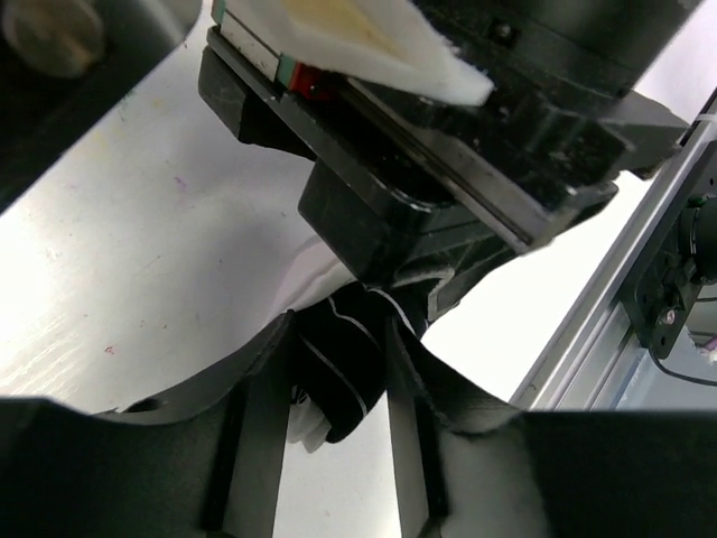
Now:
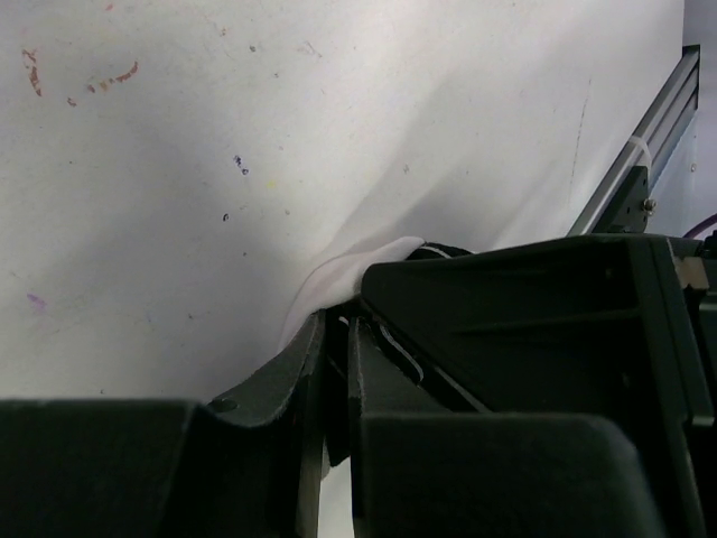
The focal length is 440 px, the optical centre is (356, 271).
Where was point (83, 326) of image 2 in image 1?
[209, 207]
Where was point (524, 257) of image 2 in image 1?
moved
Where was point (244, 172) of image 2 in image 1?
hidden
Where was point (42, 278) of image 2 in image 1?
[184, 167]
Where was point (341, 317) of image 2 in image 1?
moved
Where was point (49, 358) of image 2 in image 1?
[187, 226]
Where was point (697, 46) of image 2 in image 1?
out of view
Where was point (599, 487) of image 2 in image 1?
on the gripper
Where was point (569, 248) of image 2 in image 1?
moved
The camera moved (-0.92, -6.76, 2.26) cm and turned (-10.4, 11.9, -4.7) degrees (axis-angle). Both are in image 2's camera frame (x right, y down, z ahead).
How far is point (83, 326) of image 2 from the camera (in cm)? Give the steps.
In image 1: (209, 207)
Lens distortion: small
With the camera's turn undone = (209, 207) rotated by (10.4, -11.9, 4.7) degrees = (98, 93)
Parallax in y = 93 − 326 = -233 px
Pixels from centre = 93 − 271 = -178 px
Depth = (focal length × move down − pixels from centre × move ahead) ÷ parallax = (440 × (-6.76) − (-178) × 2.26) ÷ (-233) = (-2974.4 − (-402.28)) ÷ (-233) = -2572.12 ÷ (-233) = 11.0 cm
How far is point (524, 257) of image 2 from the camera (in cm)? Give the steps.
In image 1: it moved, so can't triangulate
Depth by eye ≈ 12.6 cm
